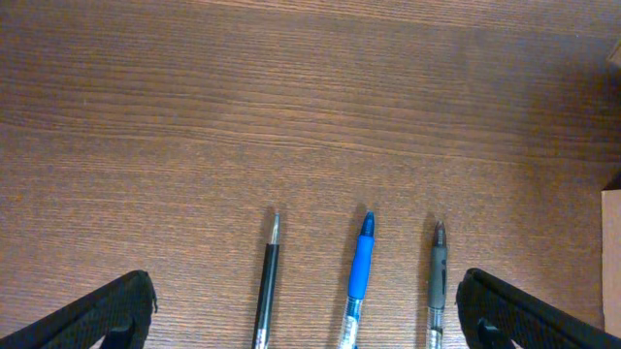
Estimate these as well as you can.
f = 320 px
Determine how far the end effector tips are from the blue pen at (361, 266). In millimetres, please.
=> 121 millimeters
